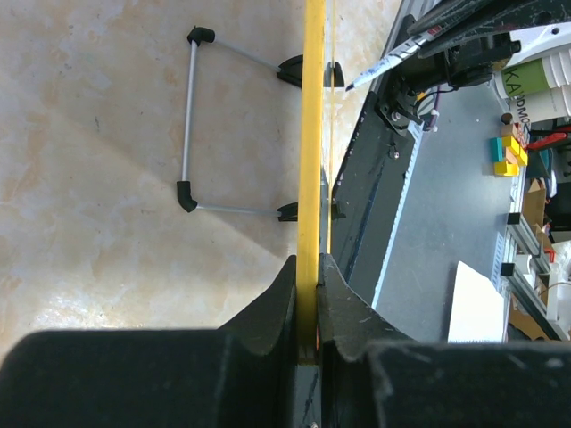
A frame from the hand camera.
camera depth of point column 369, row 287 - 47.0 cm
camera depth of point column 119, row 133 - 28.5 cm
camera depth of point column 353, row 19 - 49.1 cm
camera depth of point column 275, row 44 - 39.5 cm
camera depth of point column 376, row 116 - 50.7 cm
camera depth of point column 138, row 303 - 28.5 cm
